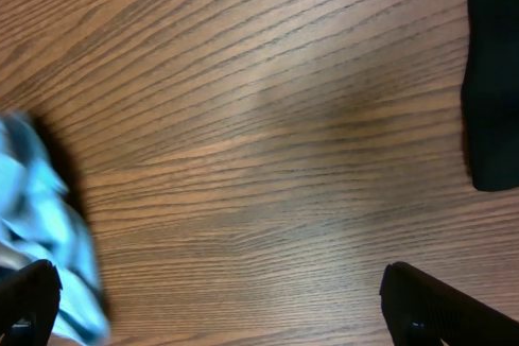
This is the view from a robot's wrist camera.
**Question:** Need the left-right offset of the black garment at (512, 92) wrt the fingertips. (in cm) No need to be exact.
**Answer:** right 16cm

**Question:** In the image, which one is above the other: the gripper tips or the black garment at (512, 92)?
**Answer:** the black garment at (512, 92)

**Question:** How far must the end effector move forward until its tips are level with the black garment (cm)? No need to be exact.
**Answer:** 11cm

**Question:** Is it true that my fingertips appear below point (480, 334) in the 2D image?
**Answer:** no

